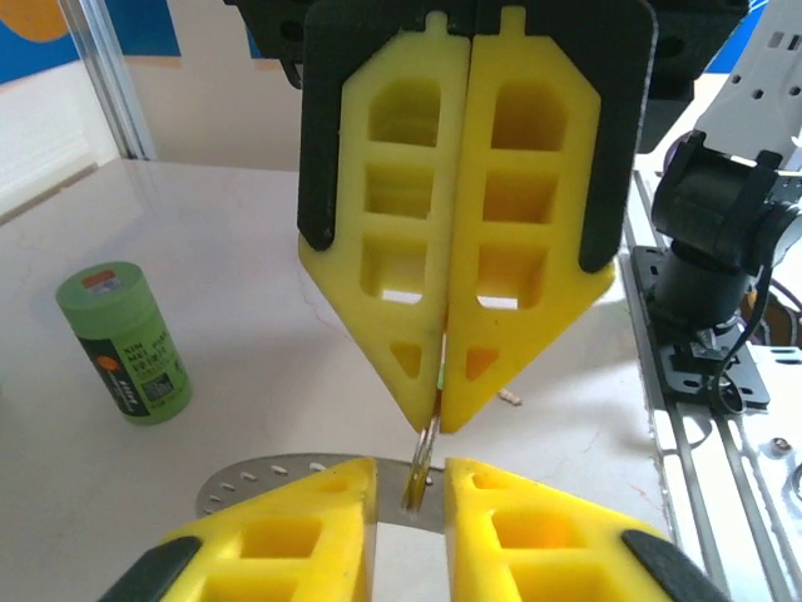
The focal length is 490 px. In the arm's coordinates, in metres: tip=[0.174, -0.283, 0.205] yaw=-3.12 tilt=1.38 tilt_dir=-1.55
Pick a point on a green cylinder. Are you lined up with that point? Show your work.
Green cylinder: at (107, 301)
Where the gripper would land, going straight down: (410, 483)
Offset right in the image ≈ -0.178 m
Offset up in the image ≈ 0.177 m
Image right, in the arm's axes = (cos(yaw), sin(yaw)) = (cos(-3.12), sin(-3.12)) = (-1.000, -0.022)
Image up, in the arm's axes = (-sin(yaw), cos(yaw)) = (0.022, -1.000)
Move = offset right · image right + offset up · image up = -0.178 · (-1.000, -0.022) + 0.177 · (0.022, -1.000) = (0.182, -0.173) m
Goal = tip + move = (0.174, -0.283) + (0.182, -0.173) = (0.356, -0.456) m
Length of the move = √(0.182² + (-0.173)²) = 0.251 m
Lined up (within 0.02 m)? 0.251 ≥ 0.02, so no
